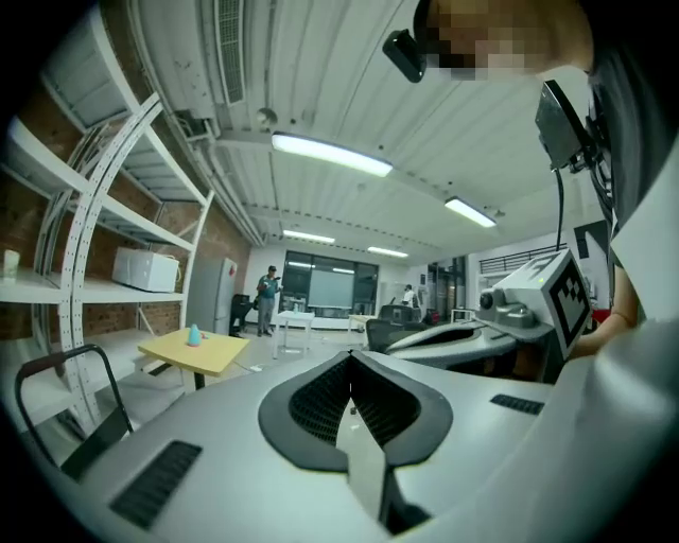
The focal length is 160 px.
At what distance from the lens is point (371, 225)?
12.355 feet

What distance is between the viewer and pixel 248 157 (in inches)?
70.95

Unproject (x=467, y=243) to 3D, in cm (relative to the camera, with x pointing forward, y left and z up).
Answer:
(389.1, -357.1, 80.3)

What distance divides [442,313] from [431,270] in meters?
1.769

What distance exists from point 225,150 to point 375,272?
5097mm

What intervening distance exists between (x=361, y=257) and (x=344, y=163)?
406.5 cm

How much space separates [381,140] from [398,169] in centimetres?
52.2

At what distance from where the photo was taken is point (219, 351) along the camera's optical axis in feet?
2.823

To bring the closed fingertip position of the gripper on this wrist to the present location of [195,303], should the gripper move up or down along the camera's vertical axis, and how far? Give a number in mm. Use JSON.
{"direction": "down", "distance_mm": 400}

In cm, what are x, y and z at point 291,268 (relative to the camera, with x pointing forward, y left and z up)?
(492.6, 162.5, 7.8)

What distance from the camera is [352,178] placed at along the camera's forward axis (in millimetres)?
2239

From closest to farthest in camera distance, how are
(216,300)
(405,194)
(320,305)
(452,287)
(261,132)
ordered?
1. (261,132)
2. (216,300)
3. (405,194)
4. (320,305)
5. (452,287)

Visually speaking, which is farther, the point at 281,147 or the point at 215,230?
the point at 215,230

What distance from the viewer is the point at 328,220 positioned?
368.3cm

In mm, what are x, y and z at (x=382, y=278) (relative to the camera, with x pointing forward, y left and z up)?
(5496, -1389, -248)

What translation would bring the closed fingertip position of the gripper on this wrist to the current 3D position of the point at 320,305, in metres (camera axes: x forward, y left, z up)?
(4.964, 0.709, -1.068)

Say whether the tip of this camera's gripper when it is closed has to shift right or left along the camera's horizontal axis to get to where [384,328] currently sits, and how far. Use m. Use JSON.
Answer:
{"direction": "right", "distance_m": 0.353}

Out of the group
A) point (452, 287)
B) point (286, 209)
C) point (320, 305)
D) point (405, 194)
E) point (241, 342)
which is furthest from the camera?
point (452, 287)

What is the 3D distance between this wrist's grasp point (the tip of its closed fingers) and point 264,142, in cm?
219.7

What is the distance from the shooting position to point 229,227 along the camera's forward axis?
299.9cm

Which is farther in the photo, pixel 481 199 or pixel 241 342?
pixel 481 199

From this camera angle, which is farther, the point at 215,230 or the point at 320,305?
the point at 320,305

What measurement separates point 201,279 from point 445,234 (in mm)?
5030

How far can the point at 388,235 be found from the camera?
164.81 inches

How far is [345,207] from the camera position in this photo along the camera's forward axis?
307.2cm

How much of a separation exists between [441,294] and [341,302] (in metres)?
3.966

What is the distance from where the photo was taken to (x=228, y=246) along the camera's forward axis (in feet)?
10.172
